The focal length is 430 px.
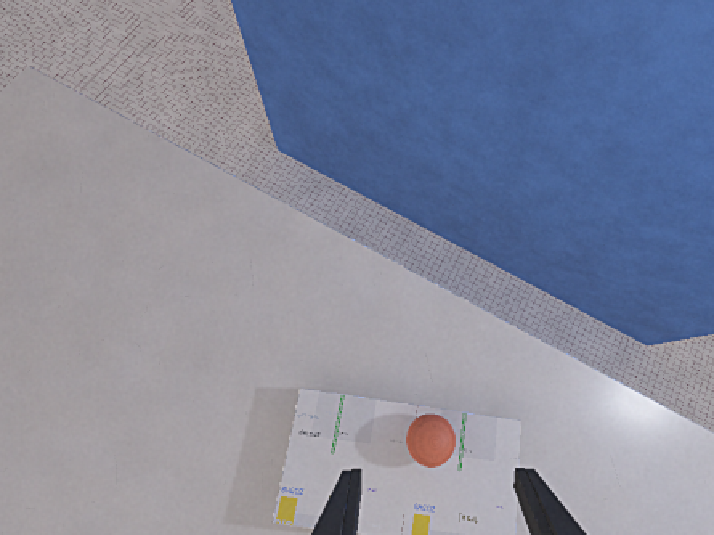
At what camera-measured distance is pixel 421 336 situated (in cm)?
44.2

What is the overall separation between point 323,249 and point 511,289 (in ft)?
2.596

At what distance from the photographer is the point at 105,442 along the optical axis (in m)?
0.417

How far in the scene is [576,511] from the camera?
392 millimetres

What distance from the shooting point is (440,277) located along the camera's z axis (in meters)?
1.124

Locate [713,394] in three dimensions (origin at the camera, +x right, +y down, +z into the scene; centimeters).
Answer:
(94.5, 33.7, 102.7)

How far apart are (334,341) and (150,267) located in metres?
0.204

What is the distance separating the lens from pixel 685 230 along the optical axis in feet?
2.098

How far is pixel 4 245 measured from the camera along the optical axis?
18.59 inches

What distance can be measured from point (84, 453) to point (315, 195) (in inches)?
34.24

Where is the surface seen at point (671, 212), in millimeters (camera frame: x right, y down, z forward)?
(504, -87, 625)

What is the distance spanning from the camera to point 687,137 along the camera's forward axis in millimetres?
503

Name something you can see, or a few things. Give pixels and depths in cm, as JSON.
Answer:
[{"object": "box", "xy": [392, 477], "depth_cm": 37.5}, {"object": "ball", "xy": [430, 441], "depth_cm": 34.4}]

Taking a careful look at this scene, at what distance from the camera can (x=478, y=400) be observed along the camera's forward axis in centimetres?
42.3

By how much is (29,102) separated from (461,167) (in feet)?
2.133
